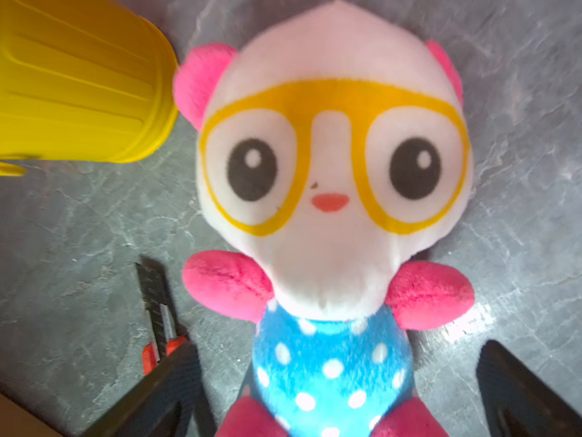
how far forward must the claw go to be level with the plush toy seen at x=335, y=155
In centimetres, please.
3.1 centimetres.
Tell me how far into the scene the yellow pencil bucket seen at x=40, y=72 sits, measured from the camera. In centimetres, please.
11.9 centimetres.
Looking at the image, how far left or right of the fingertips is the yellow pencil bucket seen at x=40, y=72? In centimetres, please.
Left by 11.3 centimetres.
Could you tell me the side and height adjustment to line the gripper up with the plush toy seen at x=335, y=155? In centimetres, please.
Right by 0.2 centimetres, then up by 5.2 centimetres.
